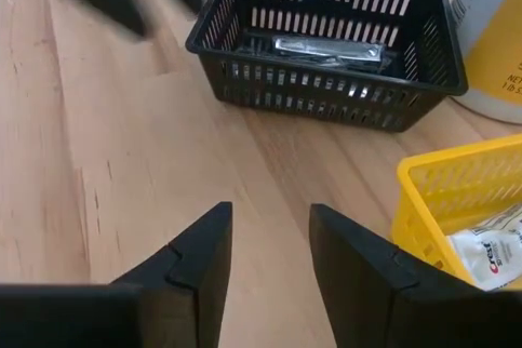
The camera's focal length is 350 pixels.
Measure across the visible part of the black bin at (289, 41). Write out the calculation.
Physical size ~ 15.4 cm
Edge pixels: (192, 29), (461, 64)
Size in pixels = sqrt((461 - 192)**2 + (64 - 29)**2) = 271 px
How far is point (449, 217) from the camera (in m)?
0.191
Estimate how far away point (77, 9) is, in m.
0.313
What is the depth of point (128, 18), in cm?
12.1
